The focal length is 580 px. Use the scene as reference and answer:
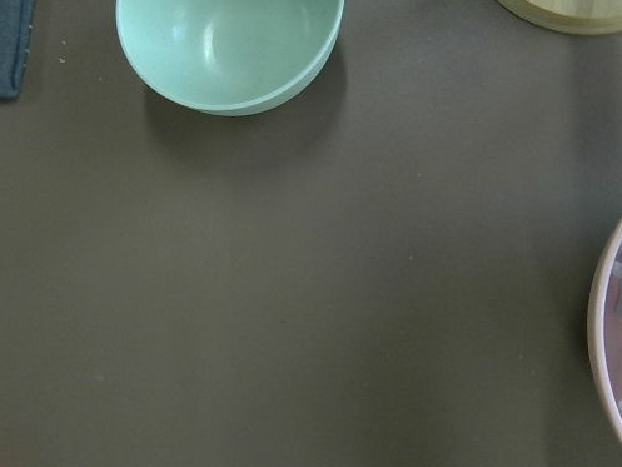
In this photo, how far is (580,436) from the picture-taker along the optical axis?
0.317 meters

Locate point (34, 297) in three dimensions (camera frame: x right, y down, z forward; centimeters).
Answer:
(-18.2, 4.2, 38.4)

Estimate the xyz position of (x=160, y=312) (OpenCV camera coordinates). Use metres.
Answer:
(-0.095, 0.050, 0.368)

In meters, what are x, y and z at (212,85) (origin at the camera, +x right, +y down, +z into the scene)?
(-0.062, -0.093, 0.364)

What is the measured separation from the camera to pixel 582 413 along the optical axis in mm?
318

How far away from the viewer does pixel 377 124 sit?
1.183 feet

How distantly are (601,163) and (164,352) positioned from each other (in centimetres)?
28.7

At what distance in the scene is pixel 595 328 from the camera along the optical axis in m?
0.235

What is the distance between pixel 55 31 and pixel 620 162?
379 millimetres

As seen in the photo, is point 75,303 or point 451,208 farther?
point 75,303

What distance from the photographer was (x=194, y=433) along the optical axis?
354mm

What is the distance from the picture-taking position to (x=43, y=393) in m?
0.374

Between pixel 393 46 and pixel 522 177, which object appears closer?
pixel 522 177

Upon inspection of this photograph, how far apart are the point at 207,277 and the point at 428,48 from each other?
0.657 ft

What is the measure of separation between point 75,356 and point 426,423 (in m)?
0.223

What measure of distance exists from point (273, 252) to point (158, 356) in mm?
97

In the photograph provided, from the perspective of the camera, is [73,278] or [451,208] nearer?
[451,208]

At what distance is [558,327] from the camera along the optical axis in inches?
12.83

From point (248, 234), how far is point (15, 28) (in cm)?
22.0

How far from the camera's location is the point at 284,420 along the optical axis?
0.346m

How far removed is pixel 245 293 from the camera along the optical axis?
1.182 ft
